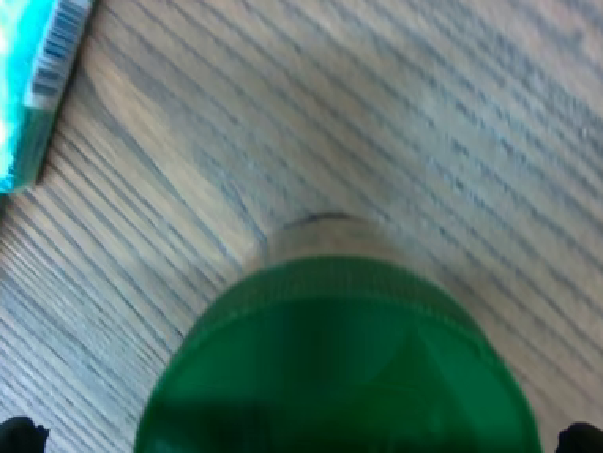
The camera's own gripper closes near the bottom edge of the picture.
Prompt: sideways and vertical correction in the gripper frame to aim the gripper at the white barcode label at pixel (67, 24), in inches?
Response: left 2.6 inches, then up 2.8 inches

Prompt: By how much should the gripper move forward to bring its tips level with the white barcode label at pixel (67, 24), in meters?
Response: 0.076 meters

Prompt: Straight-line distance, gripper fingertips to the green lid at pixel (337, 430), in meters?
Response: 0.020 meters

